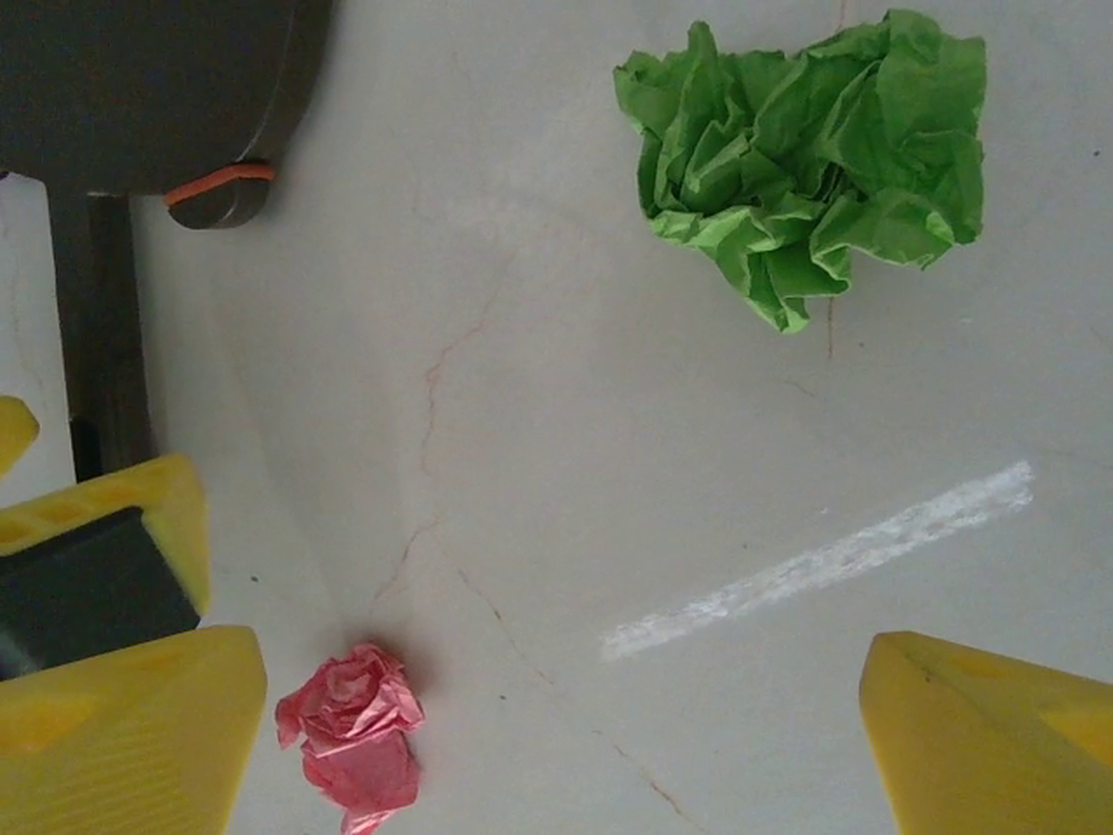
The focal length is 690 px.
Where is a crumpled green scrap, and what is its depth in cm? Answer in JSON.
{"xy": [800, 157], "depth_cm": 12.5}
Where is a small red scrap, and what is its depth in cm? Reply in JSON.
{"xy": [353, 721], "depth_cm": 21.0}
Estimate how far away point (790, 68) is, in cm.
12.6
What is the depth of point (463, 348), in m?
0.183
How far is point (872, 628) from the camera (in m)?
0.169
